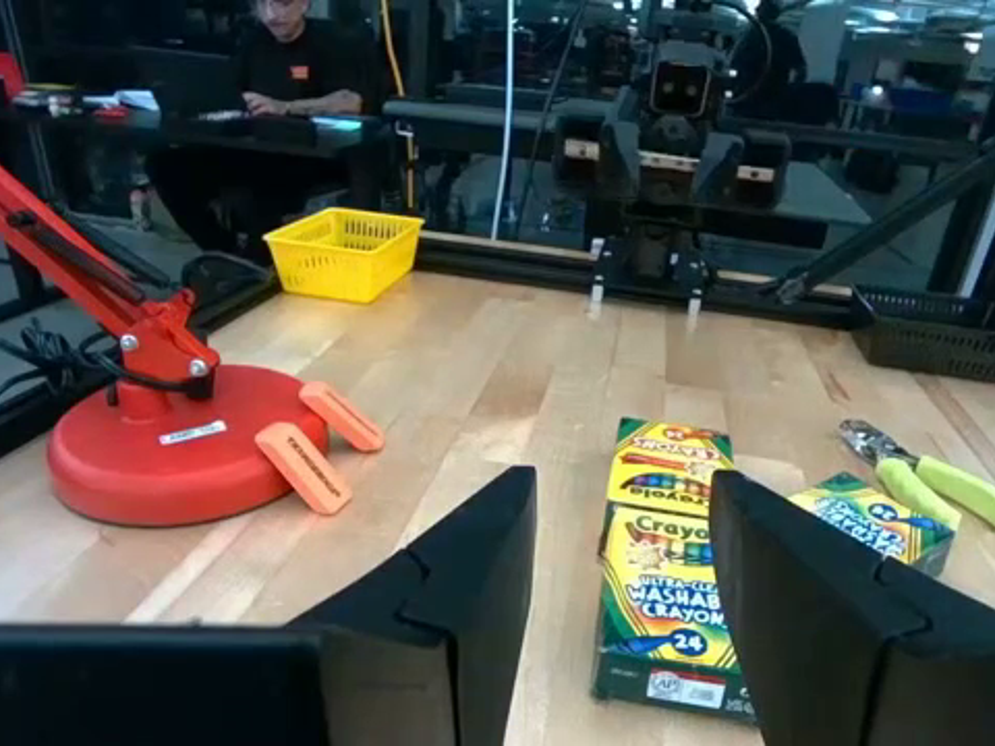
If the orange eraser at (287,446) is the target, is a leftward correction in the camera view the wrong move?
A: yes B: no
B
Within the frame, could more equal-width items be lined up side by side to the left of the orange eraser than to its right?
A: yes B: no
B
